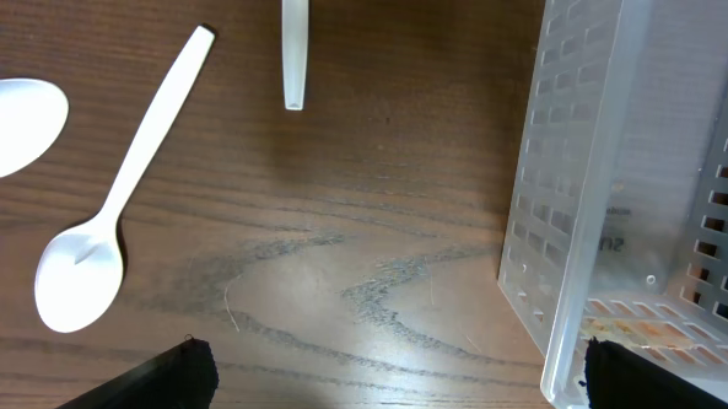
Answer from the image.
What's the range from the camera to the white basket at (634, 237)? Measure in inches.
8.6
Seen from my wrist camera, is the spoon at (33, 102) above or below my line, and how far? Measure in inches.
up by 1.7
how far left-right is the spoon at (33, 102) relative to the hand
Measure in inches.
left by 6.3
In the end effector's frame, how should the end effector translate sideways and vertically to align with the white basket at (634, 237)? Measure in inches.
right by 5.2; down by 1.3
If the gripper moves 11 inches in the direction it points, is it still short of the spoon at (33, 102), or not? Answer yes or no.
no
